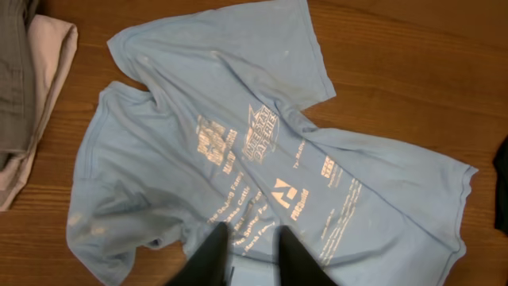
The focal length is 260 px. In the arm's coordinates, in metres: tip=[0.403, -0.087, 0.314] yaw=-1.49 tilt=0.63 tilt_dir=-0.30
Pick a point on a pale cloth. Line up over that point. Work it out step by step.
Pale cloth: pixel (51, 32)
Where the gripper would land: (200, 190)
Error right in the picture ≈ -0.203 m
Error up in the picture ≈ 0.208 m
Picture right, in the arm's axes = (cos(yaw), sin(yaw)) = (cos(-1.49), sin(-1.49)) = (0.081, -0.997)
Picture up, in the arm's axes = (-sin(yaw), cos(yaw)) = (0.997, 0.081)
Move = error right × picture right + error up × picture up = -0.203 × (0.081, -0.997) + 0.208 × (0.997, 0.081) = (0.191, 0.219) m
Goal = tip + move = (0.403, -0.087) + (0.191, 0.219) = (0.594, 0.132) m
Distance to move = √(0.191² + 0.219²) = 0.291 m
Lined up before moving (within 0.02 m)? 0.291 ≥ 0.02, so no
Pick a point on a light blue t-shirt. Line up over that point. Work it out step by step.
Light blue t-shirt: pixel (205, 153)
Where the gripper would land: (200, 190)
Error right in the picture ≈ 0.006 m
Error up in the picture ≈ 0.057 m
Picture right, in the arm's axes = (cos(yaw), sin(yaw)) = (cos(-1.49), sin(-1.49)) = (0.081, -0.997)
Picture up, in the arm's axes = (-sin(yaw), cos(yaw)) = (0.997, 0.081)
Move = error right × picture right + error up × picture up = 0.006 × (0.081, -0.997) + 0.057 × (0.997, 0.081) = (0.057, -0.001) m
Goal = tip + move = (0.403, -0.087) + (0.057, -0.001) = (0.460, -0.088) m
Distance to move = √(0.057² + (-0.001)²) = 0.057 m
Lined up before moving (within 0.02 m)? 0.057 ≥ 0.02, so no
